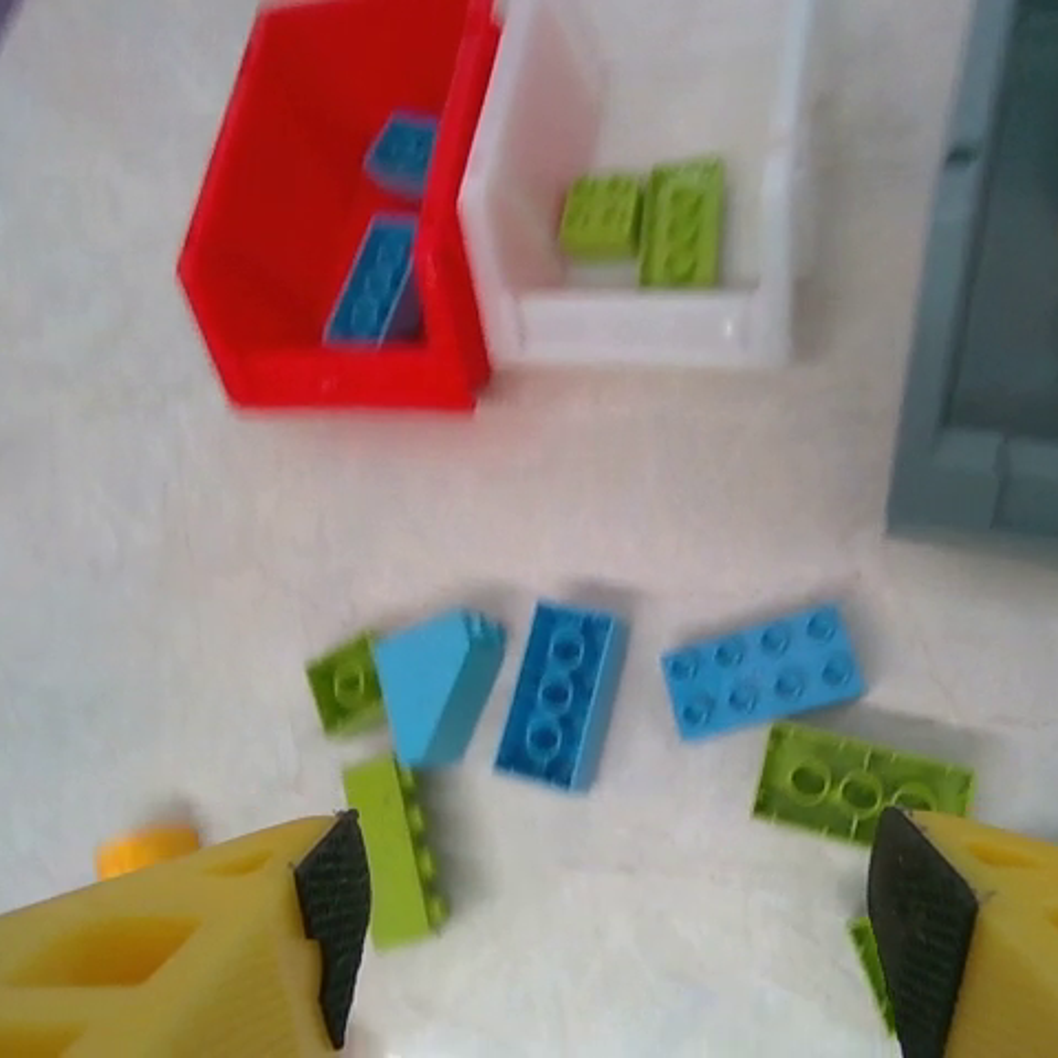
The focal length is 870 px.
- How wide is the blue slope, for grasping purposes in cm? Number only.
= 4.2
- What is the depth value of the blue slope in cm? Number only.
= 31.3
